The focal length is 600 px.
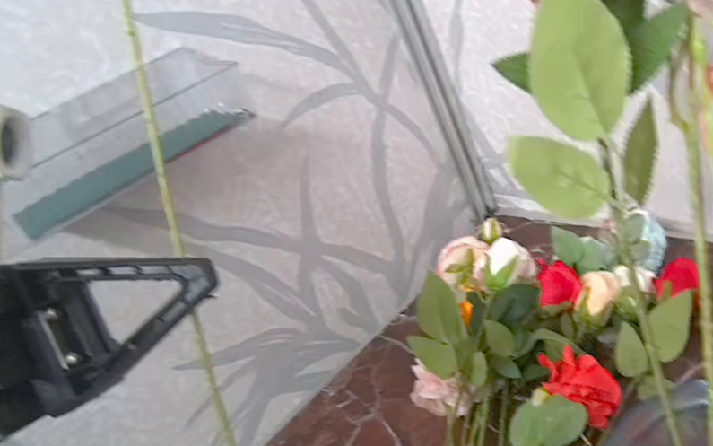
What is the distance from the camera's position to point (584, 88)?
0.264m

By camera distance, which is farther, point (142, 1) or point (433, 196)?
point (433, 196)

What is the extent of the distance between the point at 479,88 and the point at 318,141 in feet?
0.803

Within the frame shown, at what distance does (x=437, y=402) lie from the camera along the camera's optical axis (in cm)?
61.1

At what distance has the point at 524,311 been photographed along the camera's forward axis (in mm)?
604

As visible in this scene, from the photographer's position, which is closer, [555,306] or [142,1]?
[555,306]

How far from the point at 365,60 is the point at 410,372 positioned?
419 mm

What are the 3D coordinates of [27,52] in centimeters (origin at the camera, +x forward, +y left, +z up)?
(70.4, 31.1, 15.2)

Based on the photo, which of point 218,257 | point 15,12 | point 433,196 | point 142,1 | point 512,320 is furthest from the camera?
point 433,196

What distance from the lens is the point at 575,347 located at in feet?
1.821

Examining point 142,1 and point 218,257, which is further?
point 218,257

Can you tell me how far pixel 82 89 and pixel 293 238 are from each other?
0.283 metres

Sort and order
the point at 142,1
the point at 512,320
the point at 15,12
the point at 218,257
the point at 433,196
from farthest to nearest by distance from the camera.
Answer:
the point at 433,196
the point at 218,257
the point at 142,1
the point at 15,12
the point at 512,320

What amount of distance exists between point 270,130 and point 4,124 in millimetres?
524

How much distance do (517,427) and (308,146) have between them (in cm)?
48.0

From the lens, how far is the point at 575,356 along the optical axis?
534 millimetres

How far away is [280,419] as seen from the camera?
87.9cm

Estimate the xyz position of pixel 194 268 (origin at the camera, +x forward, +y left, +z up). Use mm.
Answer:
(320, 75, -23)

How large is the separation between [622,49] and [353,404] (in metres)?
0.579

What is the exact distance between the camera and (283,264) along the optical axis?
863 millimetres

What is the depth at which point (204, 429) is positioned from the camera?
82.7 cm

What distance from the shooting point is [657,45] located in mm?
261

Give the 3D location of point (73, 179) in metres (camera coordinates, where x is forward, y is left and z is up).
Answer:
(0.690, 0.271, 0.036)
